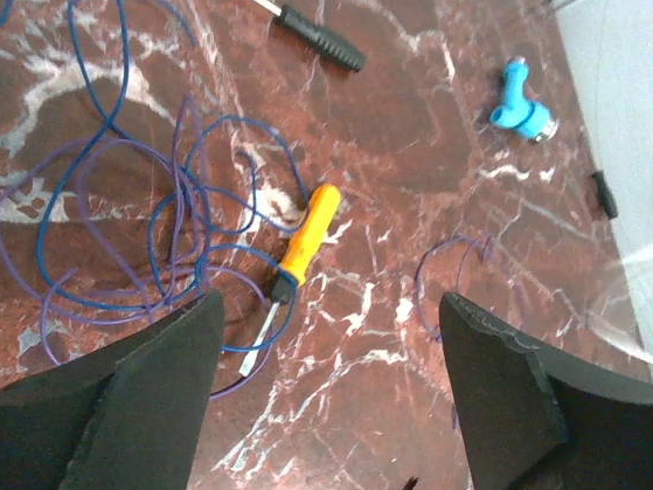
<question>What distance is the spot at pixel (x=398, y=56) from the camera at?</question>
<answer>399 mm</answer>
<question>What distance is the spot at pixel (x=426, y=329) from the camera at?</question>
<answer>353 mm</answer>
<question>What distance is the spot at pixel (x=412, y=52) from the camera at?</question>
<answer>416 mm</answer>
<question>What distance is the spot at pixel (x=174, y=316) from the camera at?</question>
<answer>120 mm</answer>
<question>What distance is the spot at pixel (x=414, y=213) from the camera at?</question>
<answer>370 mm</answer>
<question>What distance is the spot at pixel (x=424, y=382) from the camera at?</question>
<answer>339 mm</answer>
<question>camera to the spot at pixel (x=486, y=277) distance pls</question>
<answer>423 mm</answer>
